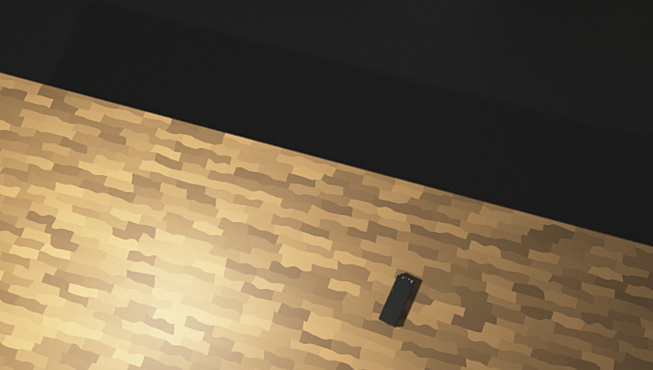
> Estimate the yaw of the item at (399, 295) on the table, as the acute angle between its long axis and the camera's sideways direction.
64°
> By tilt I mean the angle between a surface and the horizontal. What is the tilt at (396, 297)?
0°
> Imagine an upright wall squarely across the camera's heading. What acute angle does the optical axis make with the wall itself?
13°
